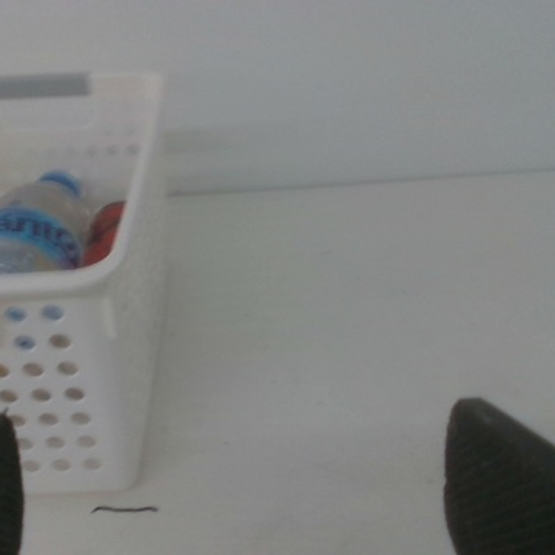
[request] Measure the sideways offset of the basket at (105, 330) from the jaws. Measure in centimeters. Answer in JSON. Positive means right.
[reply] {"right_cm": -4.6}
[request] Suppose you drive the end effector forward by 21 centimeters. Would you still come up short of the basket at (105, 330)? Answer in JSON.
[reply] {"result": false}
